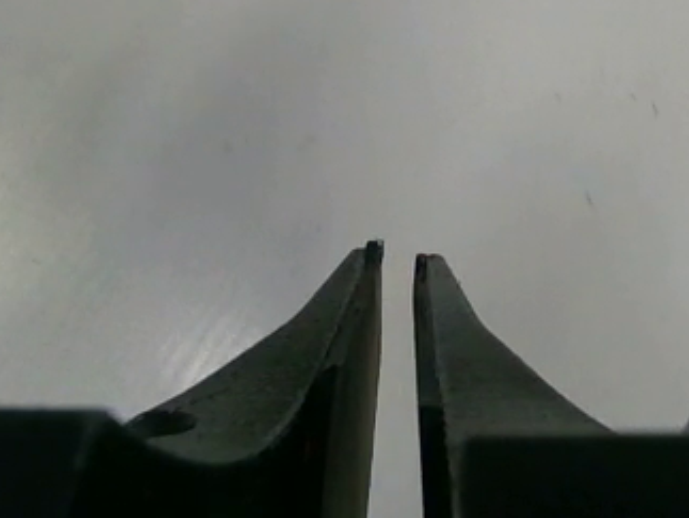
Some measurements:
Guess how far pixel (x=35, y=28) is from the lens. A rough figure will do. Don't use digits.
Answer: Two hundred ninety-nine millimetres
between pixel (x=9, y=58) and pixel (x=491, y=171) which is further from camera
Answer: Pixel (x=491, y=171)
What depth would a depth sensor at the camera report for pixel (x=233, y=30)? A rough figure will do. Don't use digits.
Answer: Three hundred twenty-two millimetres
